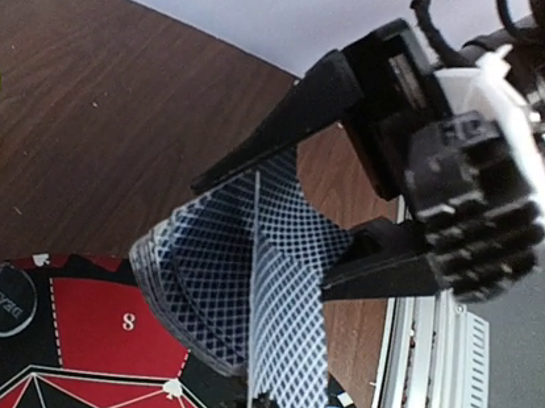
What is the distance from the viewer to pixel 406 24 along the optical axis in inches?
5.72

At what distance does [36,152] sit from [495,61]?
0.413m

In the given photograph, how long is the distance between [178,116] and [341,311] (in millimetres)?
286

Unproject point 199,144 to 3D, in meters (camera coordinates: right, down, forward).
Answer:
(-0.082, -0.067, 0.490)

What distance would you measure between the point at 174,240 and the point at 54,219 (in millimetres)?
282

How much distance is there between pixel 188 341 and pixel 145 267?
0.094 feet

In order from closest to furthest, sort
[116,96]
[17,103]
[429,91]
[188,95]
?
[429,91] → [17,103] → [116,96] → [188,95]

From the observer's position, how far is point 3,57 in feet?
1.482

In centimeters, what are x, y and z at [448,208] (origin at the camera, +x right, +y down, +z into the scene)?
(3.4, 0.1, 8.1)

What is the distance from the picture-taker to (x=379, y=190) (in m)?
0.207

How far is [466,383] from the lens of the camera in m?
0.428

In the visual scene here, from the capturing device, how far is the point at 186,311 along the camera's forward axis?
0.451 ft

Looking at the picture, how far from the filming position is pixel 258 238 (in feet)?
0.511

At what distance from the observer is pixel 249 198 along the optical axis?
16.2 cm

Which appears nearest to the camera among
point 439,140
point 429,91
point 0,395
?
point 439,140

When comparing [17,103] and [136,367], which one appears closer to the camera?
[136,367]

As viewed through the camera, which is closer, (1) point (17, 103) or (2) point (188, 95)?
(1) point (17, 103)

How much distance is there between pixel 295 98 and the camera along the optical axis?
0.152 meters

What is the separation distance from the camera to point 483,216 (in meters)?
0.079

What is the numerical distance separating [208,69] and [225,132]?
12.3 cm

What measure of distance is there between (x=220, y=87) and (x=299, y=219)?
0.426m

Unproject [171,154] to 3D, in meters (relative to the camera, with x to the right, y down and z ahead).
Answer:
(-0.108, -0.053, 0.466)

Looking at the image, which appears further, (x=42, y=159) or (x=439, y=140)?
(x=42, y=159)
